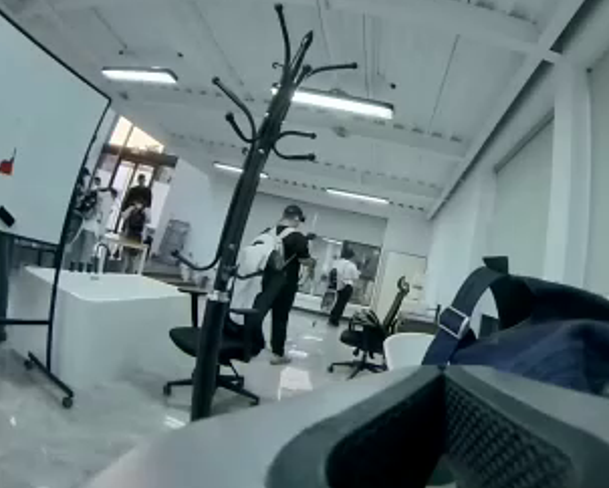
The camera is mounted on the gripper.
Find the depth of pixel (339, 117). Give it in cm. 358.1cm
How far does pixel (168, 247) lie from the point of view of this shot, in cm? 636.8cm
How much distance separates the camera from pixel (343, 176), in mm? 4711mm
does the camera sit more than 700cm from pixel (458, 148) no
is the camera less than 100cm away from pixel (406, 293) no
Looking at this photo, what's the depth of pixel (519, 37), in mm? 1338mm
